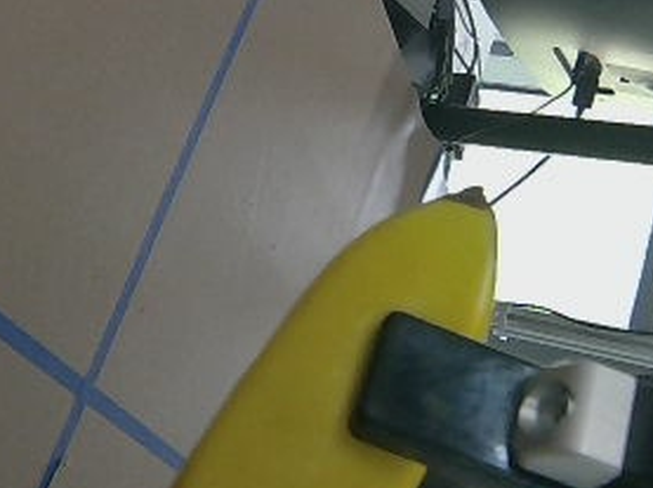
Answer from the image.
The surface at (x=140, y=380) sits 24.5 inches from the camera.
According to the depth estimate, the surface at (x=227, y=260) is 27.5 inches from the camera.
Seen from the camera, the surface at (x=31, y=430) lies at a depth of 21.0 inches.
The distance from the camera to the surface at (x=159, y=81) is 22.9 inches.
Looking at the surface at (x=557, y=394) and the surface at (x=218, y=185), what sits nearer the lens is the surface at (x=557, y=394).
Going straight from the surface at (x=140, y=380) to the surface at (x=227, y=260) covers 4.3 inches.
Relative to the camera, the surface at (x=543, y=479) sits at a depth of 6.8 inches.
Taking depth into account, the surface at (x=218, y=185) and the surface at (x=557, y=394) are 20.1 inches apart.
